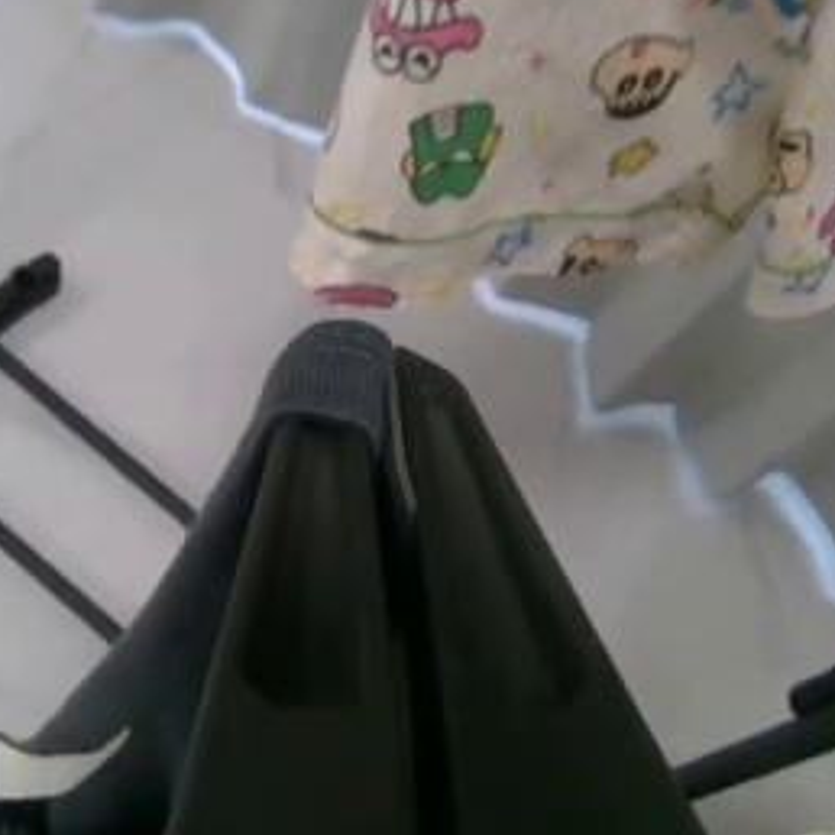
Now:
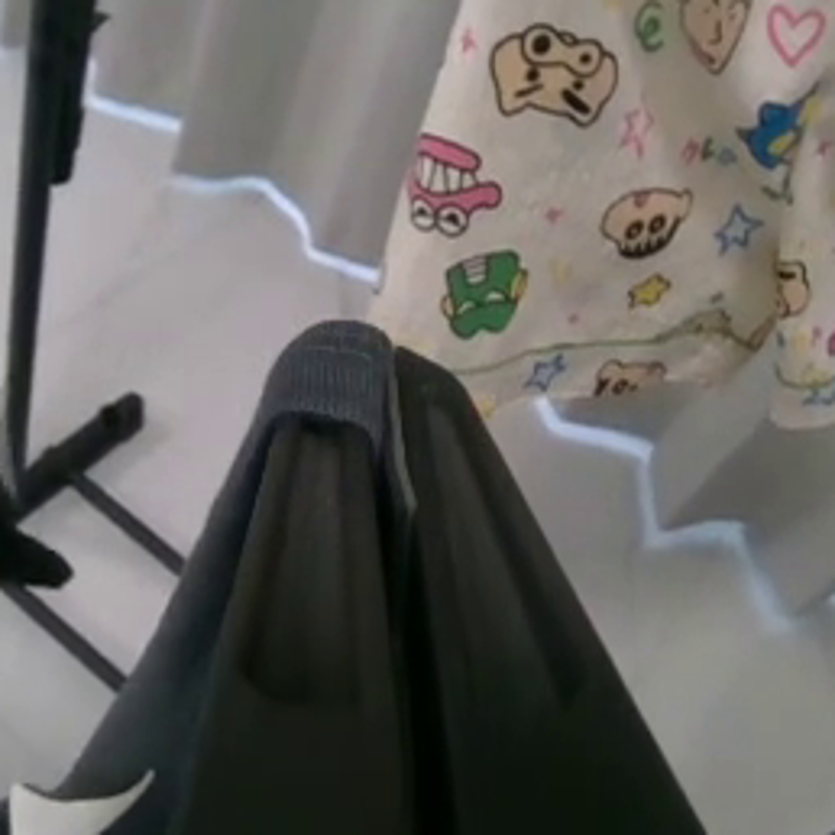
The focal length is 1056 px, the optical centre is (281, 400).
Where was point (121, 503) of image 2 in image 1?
[34, 370]
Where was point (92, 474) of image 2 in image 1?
[3, 339]
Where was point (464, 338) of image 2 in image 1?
[425, 203]
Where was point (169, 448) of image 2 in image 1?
[87, 313]
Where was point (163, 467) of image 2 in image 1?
[80, 333]
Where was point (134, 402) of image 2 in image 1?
[50, 264]
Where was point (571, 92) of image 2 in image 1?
out of view
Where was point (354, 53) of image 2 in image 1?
out of view
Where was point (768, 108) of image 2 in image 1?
out of view
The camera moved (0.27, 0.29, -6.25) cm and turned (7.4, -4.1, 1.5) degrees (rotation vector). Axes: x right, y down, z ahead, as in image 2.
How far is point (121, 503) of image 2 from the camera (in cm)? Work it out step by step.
In image 1: (34, 370)
Lens distortion: small
Without the rotation = (34, 370) rotated by (-7.4, 4.1, -1.5) degrees = (113, 512)
Parallax in y = 512 - 503 = 9 px, too small to triangulate
Estimated depth ~ 114.5 cm
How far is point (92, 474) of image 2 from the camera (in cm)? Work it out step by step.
In image 1: (3, 339)
Lens distortion: small
Without the rotation = (3, 339) rotated by (-7.4, 4.1, -1.5) degrees = (83, 482)
Parallax in x = 83 - 92 = -9 px, too small to triangulate
Estimated depth ~ 116.9 cm
